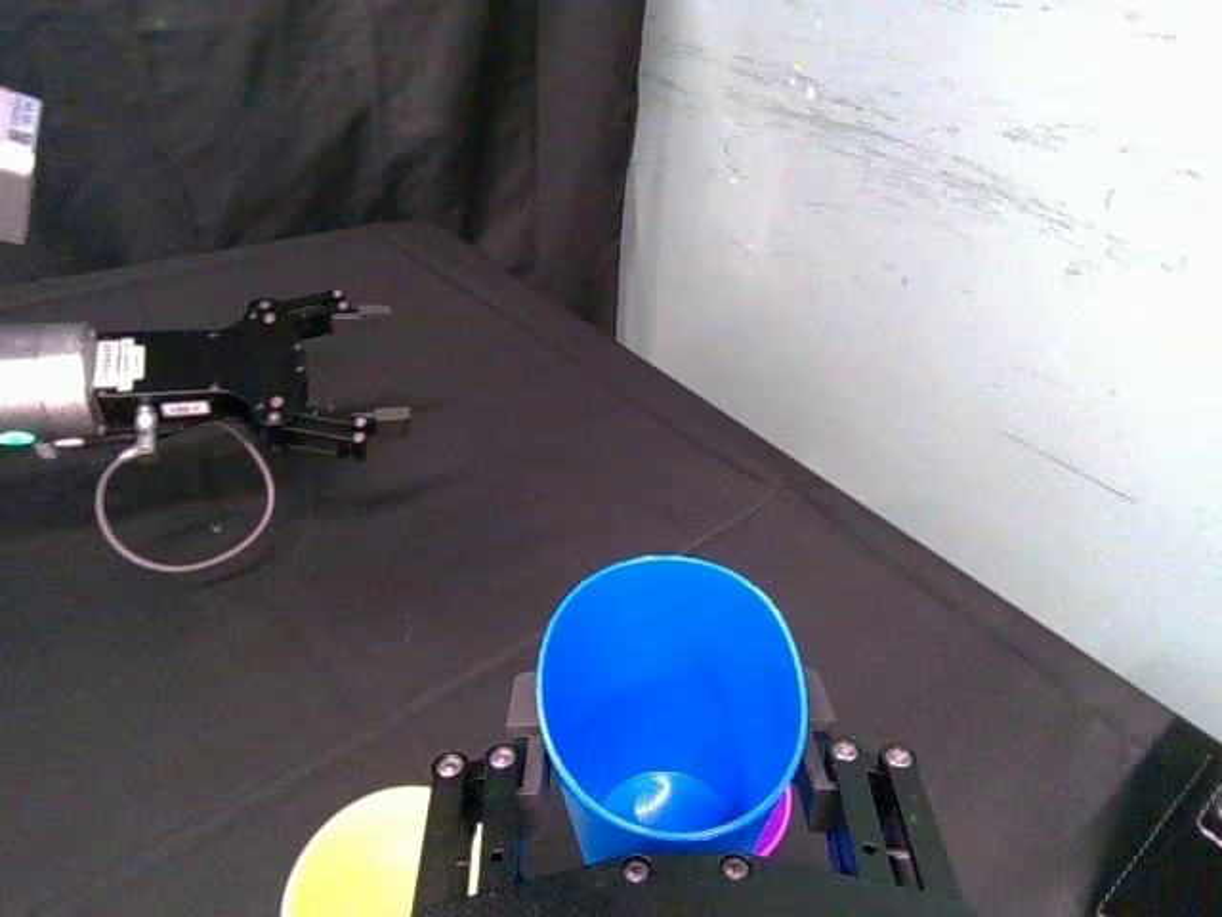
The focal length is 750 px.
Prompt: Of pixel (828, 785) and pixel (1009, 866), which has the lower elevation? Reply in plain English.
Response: Pixel (1009, 866) is lower.

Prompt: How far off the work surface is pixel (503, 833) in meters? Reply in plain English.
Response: It's 0.197m up.

